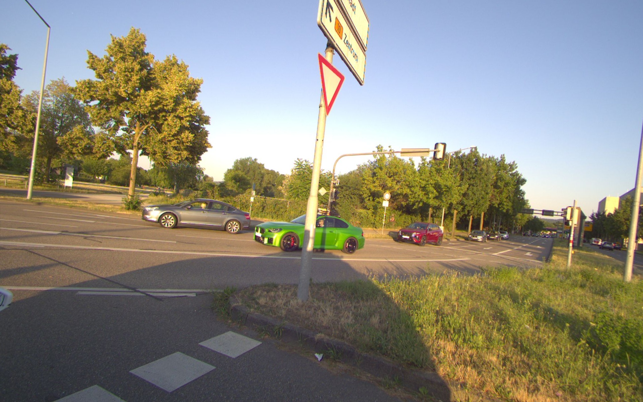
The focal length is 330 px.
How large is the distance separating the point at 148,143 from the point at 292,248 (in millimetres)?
13591

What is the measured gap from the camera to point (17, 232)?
862 centimetres

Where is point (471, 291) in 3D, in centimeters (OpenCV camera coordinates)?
(298, 158, 664)

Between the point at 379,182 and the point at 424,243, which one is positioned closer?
the point at 424,243

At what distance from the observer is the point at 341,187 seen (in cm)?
3230

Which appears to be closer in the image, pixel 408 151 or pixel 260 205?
pixel 408 151

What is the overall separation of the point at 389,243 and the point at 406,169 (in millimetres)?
11679

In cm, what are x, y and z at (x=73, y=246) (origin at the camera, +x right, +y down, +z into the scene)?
(-584, 82, 774)

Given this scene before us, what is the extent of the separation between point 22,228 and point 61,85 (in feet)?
81.7

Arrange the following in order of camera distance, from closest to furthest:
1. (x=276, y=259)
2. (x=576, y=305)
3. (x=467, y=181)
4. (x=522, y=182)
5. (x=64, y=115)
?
(x=576, y=305)
(x=276, y=259)
(x=64, y=115)
(x=467, y=181)
(x=522, y=182)

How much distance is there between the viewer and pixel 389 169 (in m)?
34.0

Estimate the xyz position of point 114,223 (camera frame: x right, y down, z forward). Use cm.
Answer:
(-880, 54, 1397)

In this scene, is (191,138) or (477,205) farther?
(477,205)

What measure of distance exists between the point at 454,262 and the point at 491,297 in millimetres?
8586

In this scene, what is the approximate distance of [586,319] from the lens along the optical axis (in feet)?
18.3

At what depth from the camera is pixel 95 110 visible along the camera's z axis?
1877cm

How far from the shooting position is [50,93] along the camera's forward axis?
89.0 feet

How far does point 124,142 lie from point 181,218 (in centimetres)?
970

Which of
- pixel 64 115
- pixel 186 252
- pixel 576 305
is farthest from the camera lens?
pixel 64 115

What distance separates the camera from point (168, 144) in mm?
19918

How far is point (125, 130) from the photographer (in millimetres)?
21435

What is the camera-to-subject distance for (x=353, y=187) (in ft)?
106

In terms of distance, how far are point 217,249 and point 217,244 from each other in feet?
3.23
